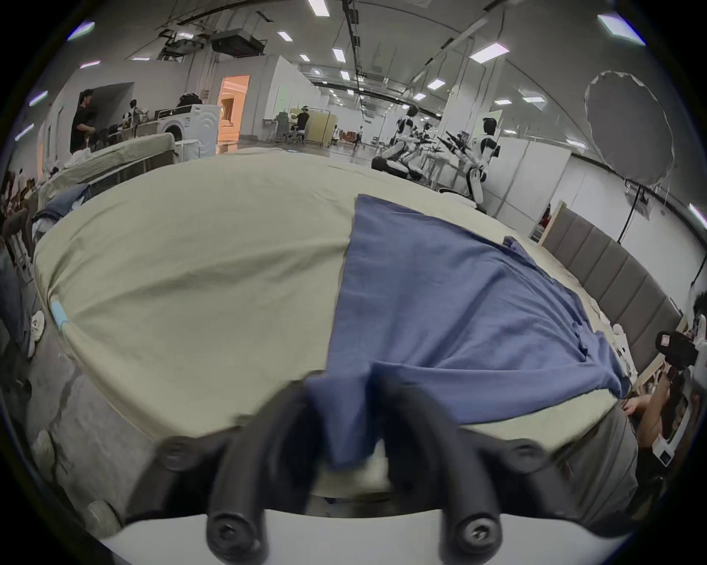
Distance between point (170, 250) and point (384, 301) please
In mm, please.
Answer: 232 mm
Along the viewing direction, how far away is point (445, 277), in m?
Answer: 0.243 m
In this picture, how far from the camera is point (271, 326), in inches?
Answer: 5.6 in
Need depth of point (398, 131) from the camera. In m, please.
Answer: 3.118 m
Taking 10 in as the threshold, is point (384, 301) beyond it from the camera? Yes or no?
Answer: No
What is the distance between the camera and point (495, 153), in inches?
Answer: 75.6 in
